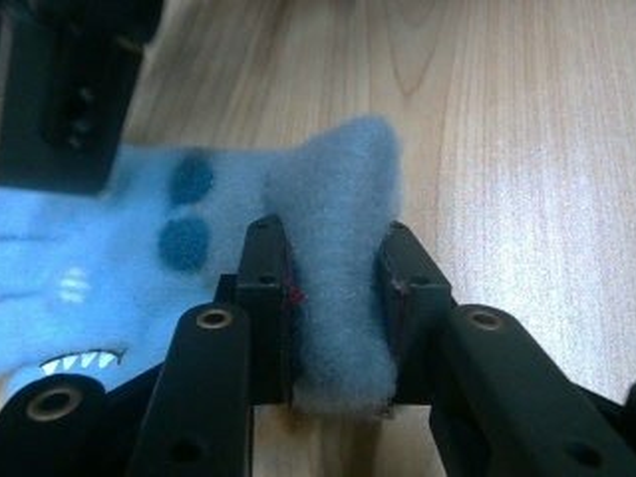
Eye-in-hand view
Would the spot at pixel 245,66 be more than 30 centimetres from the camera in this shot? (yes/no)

no

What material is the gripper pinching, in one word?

Fabric

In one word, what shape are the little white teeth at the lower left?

Triangular

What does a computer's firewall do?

Filters network traffic

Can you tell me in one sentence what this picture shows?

A black gripper pinches a fold of fuzzy light-blue fabric, decorated with darker blue spots and a toothy mouth, above a pale wood-grain surface.

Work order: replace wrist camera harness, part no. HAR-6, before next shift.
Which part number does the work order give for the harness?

HAR-6

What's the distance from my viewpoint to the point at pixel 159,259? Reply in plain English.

From the look of it, the point at pixel 159,259 is 9.5 centimetres from the camera.

